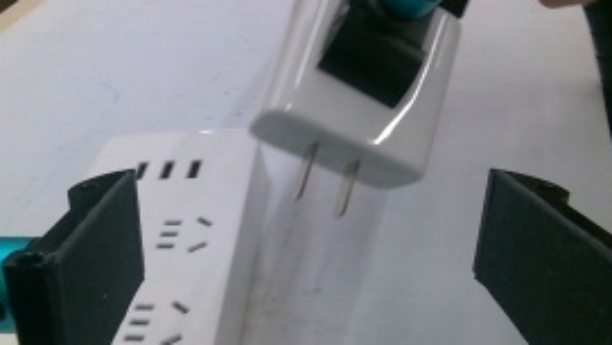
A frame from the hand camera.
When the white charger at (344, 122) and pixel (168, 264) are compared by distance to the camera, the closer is the white charger at (344, 122).
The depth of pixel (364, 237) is 23 cm.
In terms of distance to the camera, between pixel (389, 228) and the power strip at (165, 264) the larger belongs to pixel (389, 228).
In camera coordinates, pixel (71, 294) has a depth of 7 cm.
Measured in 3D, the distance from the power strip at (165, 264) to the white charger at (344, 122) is 11 cm.
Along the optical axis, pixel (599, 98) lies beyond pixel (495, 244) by 18 cm.
